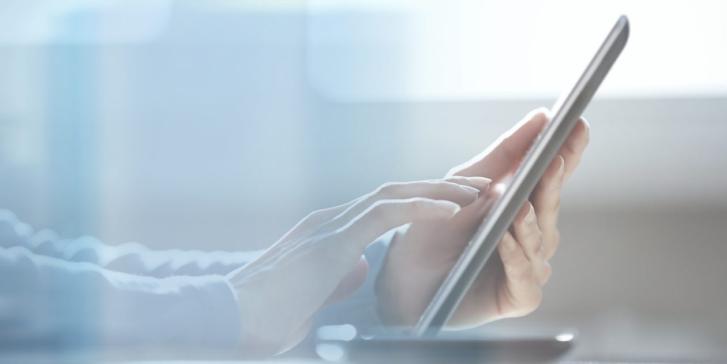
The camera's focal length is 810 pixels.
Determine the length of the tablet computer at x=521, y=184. 23.0 cm
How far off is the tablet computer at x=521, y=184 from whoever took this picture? 49.6 cm
